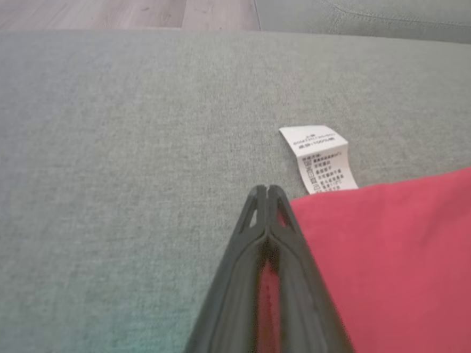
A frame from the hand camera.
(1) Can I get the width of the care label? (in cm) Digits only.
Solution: 2.6
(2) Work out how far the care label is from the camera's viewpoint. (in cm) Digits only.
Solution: 12.7
